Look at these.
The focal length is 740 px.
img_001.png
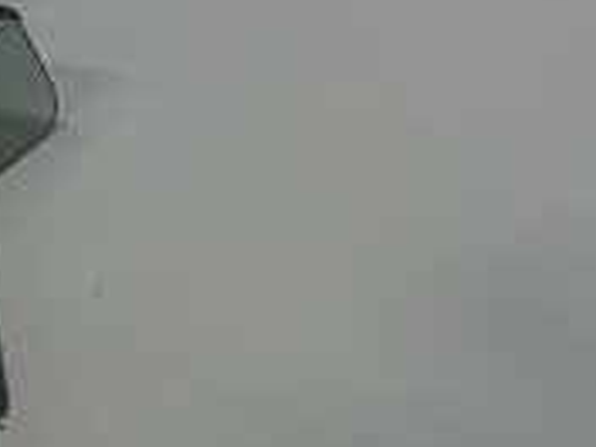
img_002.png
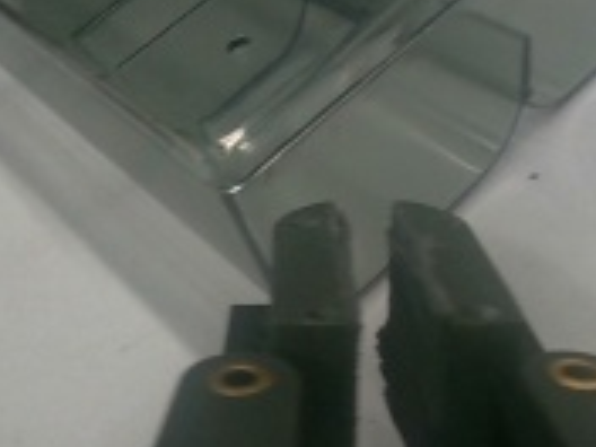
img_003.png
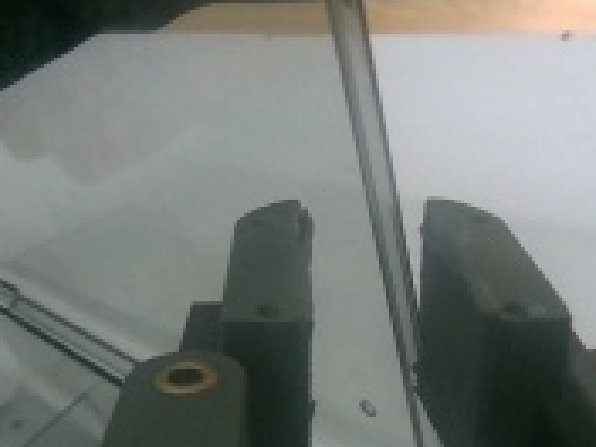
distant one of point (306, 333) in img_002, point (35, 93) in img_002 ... Point (35, 93) in img_002.
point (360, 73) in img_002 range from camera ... 10.2 cm.
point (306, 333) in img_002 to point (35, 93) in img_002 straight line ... 14.1 cm.
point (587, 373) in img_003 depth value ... 7.1 cm.
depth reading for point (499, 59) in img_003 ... 35.7 cm.
